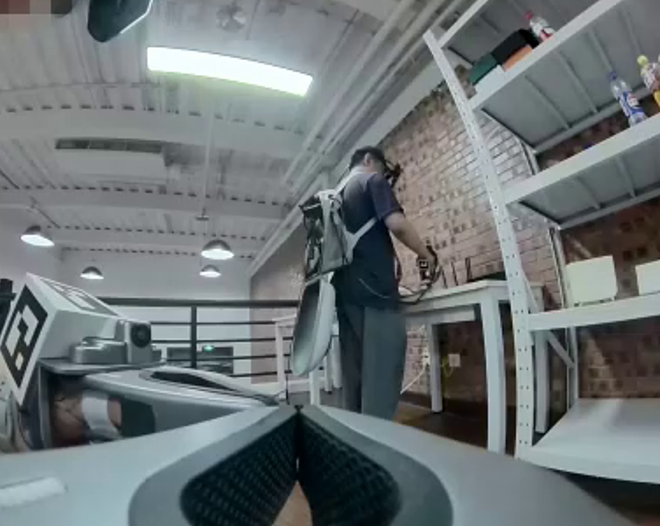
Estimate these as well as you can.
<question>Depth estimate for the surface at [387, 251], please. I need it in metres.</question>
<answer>~1.14 m</answer>
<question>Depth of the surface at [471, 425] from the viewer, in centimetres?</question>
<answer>~123 cm</answer>
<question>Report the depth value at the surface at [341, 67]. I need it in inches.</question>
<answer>~82 in</answer>
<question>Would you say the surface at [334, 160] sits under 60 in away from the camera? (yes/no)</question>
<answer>No</answer>
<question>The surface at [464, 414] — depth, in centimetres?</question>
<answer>~138 cm</answer>
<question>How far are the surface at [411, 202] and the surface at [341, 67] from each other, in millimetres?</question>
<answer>~1372 mm</answer>
